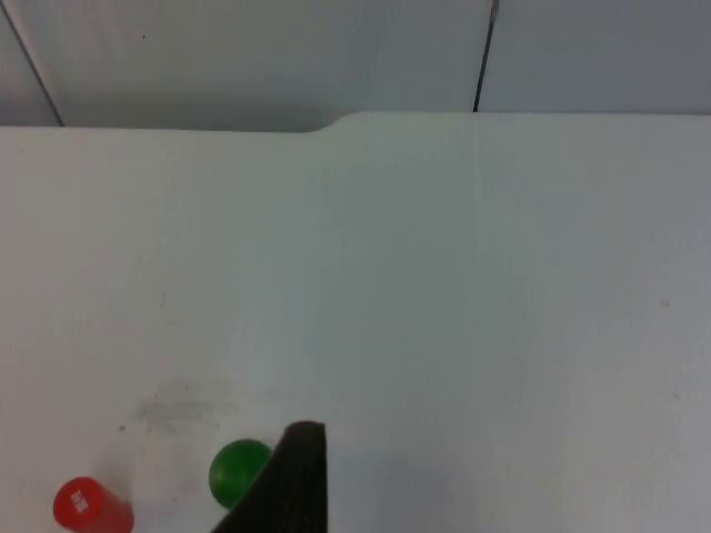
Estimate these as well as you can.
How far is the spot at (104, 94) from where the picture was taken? 63.3 centimetres
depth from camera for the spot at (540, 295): 52.6 centimetres
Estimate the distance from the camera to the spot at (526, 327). 51.2 centimetres
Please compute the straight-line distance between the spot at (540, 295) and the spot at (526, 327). 3.1 centimetres
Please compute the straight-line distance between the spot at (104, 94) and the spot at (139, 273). 20.0 centimetres
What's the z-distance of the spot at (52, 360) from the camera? 50.1 centimetres
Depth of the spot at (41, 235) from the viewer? 56.3 centimetres
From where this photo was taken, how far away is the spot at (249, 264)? 54.5 centimetres
